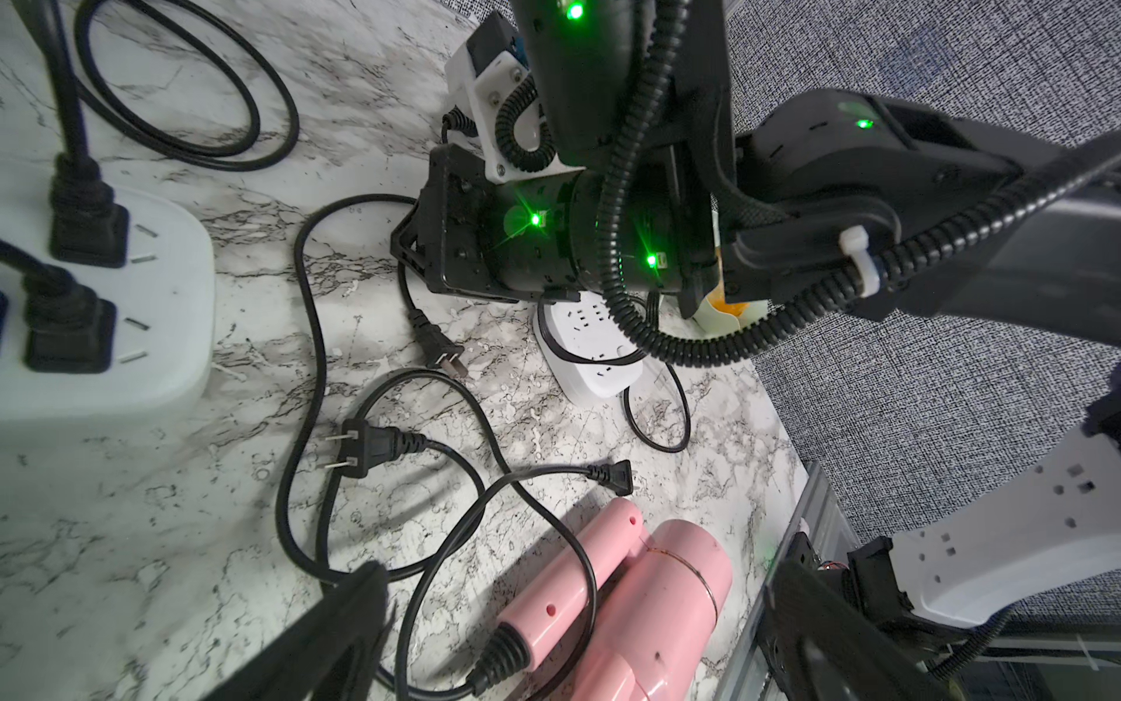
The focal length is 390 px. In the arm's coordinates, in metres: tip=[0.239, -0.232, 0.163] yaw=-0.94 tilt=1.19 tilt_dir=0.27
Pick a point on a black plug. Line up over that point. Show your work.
Black plug: at (371, 446)
Spot straight below the gripper: (366, 606)
Offset right in the image ≈ -0.022 m
Offset up in the image ≈ 0.065 m
Image right, in the arm's axes = (cos(yaw), sin(yaw)) = (cos(-0.94), sin(-0.94)) = (0.590, -0.808)
Image up, in the arm's axes = (-sin(yaw), cos(yaw)) = (0.808, 0.590)
Move = offset right × image right + offset up × image up = -0.022 × (0.590, -0.808) + 0.065 × (0.808, 0.590) = (0.040, 0.056) m
New position = tip + move = (0.239, -0.232) + (0.040, 0.056) = (0.279, -0.176) m
Distance to move = √(0.040² + 0.056²) = 0.069 m
Lined up already (within 0.02 m)? 0.069 ≥ 0.02, so no
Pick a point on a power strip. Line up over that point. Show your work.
Power strip: at (138, 373)
Spot straight below the gripper: (366, 606)
Offset right in the image ≈ -0.110 m
Offset up in the image ≈ 0.067 m
Image right, in the arm's axes = (cos(yaw), sin(yaw)) = (cos(-0.94), sin(-0.94)) = (0.590, -0.808)
Image up, in the arm's axes = (-sin(yaw), cos(yaw)) = (0.808, 0.590)
Move = offset right × image right + offset up × image up = -0.110 × (0.590, -0.808) + 0.067 × (0.808, 0.590) = (-0.011, 0.128) m
New position = tip + move = (0.239, -0.232) + (-0.011, 0.128) = (0.228, -0.104) m
Distance to move = √((-0.011)² + 0.128²) = 0.128 m
Lined up already (within 0.02 m)? 0.128 ≥ 0.02, so no
